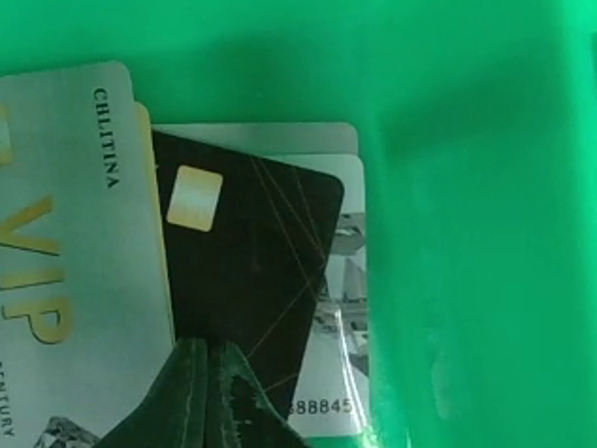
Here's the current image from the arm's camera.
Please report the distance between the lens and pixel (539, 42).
10.3 cm.
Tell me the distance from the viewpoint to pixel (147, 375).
14.7 cm.
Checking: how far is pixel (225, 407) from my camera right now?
10.7 cm.
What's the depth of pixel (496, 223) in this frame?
12.1 cm.
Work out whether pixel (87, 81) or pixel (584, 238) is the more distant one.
Pixel (87, 81).
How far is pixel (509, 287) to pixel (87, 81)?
8.0 cm.
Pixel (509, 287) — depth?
11.9 cm.
